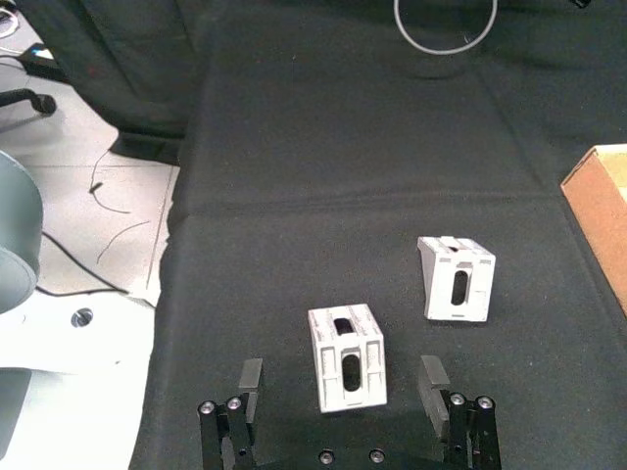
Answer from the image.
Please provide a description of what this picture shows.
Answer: Two pale angled brackets with slots lie on a black cloth before an open gripper, with part of a cardboard box at the right and a light floor with cables at the left.
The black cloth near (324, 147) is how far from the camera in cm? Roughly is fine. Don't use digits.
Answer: Twenty-nine centimetres
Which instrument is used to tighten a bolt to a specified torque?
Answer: A torque wrench
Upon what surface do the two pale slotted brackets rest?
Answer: On a black cloth
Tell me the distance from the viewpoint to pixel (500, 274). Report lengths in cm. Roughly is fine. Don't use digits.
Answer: Twenty-four centimetres
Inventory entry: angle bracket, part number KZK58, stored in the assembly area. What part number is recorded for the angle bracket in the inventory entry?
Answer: KZK58
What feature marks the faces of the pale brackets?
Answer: Their faces bear elongated, dark-looking slots.
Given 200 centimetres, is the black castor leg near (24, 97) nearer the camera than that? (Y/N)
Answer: Y
